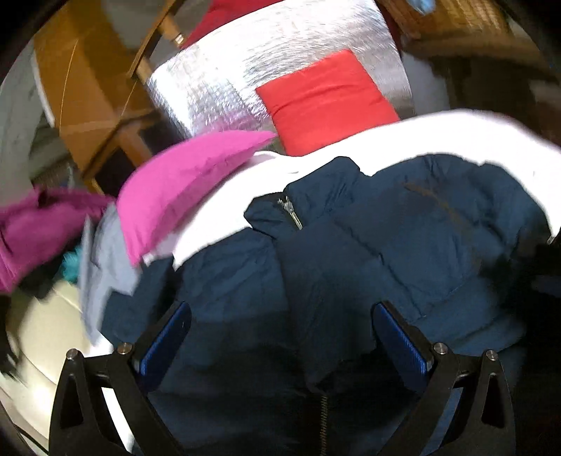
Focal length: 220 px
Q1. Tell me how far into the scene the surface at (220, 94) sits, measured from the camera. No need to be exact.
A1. Seen from the camera, the surface at (220, 94) lies at a depth of 729 millimeters.

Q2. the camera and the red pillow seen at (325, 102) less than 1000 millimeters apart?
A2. Yep

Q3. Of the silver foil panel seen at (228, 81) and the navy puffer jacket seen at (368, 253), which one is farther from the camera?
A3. Between the silver foil panel seen at (228, 81) and the navy puffer jacket seen at (368, 253), the one that lies farther from the camera is the silver foil panel.

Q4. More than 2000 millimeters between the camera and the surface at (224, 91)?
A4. Nope

